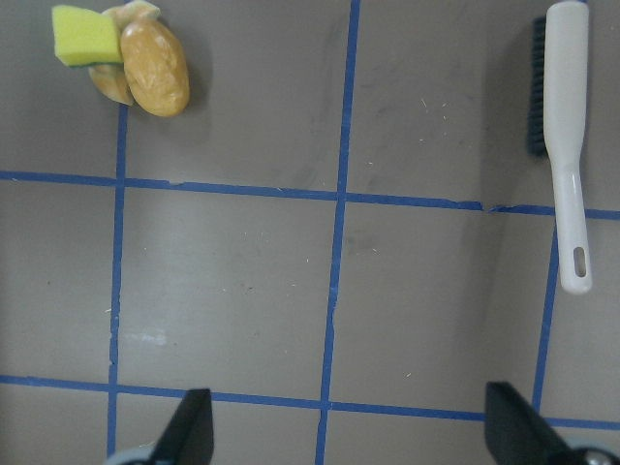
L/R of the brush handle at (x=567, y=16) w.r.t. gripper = right
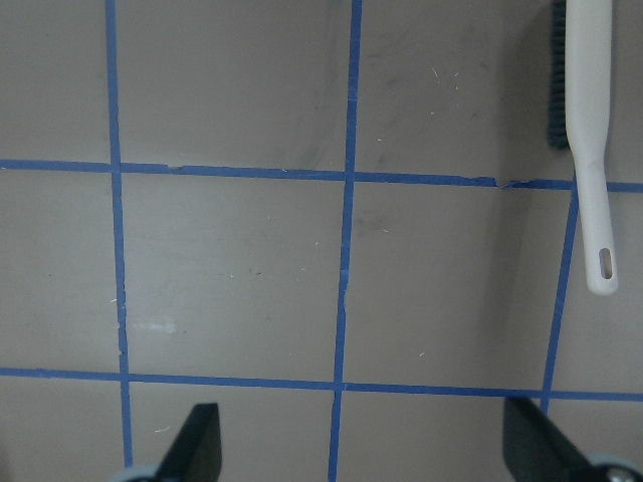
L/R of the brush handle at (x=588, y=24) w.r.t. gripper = right
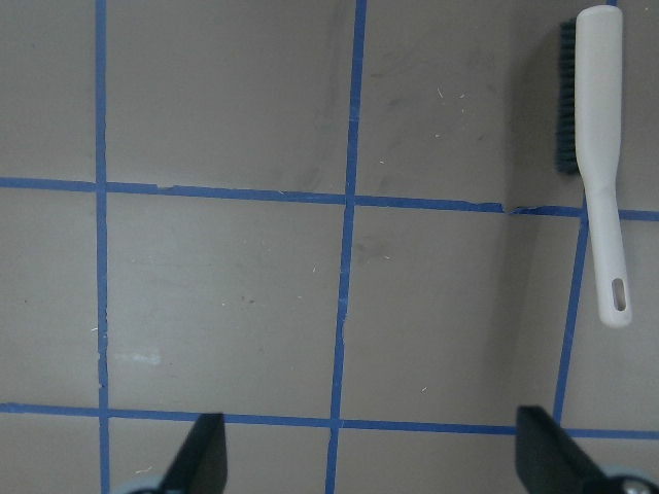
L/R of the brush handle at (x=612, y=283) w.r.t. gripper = right
